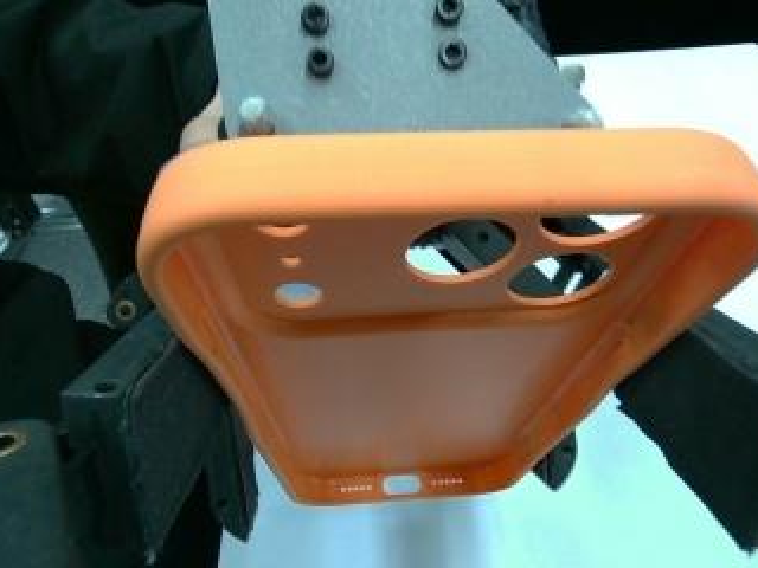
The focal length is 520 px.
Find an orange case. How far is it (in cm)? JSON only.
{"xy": [410, 382], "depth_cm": 9.3}
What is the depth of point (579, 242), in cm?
6.4
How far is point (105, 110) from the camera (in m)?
0.27
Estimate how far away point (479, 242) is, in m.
0.15
